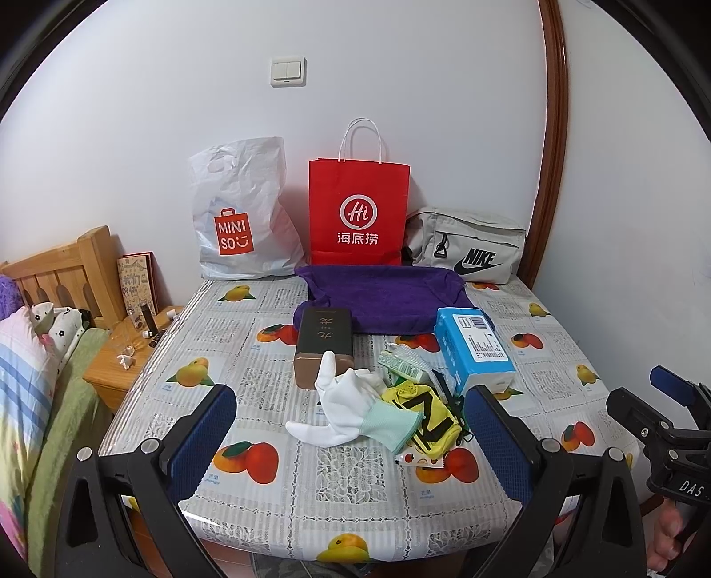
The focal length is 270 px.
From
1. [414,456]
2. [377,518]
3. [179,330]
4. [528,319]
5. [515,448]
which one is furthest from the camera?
[528,319]

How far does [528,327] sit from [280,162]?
661 mm

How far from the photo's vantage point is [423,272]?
0.66 meters

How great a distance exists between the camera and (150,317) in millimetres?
660

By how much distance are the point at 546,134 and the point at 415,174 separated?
19.81 inches

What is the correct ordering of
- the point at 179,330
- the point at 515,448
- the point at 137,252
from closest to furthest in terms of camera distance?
1. the point at 515,448
2. the point at 179,330
3. the point at 137,252

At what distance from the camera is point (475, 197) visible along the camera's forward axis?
2.337 ft

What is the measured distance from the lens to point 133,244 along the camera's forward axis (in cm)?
69.7

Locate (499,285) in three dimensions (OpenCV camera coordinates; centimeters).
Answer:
(42.5, -6.6, 69.9)

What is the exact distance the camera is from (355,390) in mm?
285

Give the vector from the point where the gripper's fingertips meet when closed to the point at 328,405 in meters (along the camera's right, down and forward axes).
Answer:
(-0.025, 0.074, 0.166)

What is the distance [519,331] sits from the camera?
521mm

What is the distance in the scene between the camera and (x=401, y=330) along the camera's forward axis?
0.48 metres

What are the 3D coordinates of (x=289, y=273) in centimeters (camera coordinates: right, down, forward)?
(-14.8, -8.5, 64.4)

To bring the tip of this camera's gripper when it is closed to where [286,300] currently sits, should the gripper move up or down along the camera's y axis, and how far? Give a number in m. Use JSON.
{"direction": "up", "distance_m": 0.052}

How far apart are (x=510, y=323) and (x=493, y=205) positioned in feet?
1.34

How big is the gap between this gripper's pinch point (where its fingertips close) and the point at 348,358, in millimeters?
228

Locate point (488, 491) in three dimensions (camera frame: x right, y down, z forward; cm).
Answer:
(16.8, 22.5, 24.9)

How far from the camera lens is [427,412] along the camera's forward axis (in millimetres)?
315

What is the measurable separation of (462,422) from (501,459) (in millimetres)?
287

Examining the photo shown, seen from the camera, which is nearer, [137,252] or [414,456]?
[414,456]

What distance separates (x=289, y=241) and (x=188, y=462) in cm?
59.2

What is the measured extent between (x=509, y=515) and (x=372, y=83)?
89.6 cm

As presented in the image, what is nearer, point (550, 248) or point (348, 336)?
point (348, 336)

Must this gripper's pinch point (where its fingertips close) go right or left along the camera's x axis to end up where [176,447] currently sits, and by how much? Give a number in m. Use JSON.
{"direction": "left", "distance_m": 0.053}

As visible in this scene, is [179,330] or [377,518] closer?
[377,518]

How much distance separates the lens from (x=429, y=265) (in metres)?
0.67
